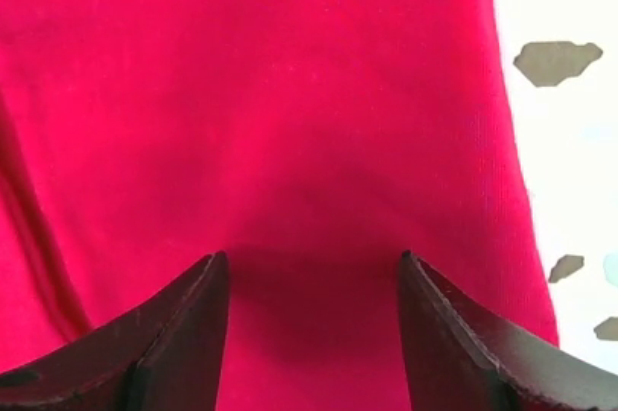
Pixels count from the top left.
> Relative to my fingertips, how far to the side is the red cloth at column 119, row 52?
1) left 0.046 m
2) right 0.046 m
1)
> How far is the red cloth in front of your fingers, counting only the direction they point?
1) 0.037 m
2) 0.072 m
1)
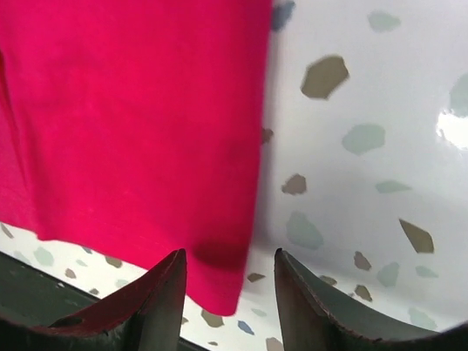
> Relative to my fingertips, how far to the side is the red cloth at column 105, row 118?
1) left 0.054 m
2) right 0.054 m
1)
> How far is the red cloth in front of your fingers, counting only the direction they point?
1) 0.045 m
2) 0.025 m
1)
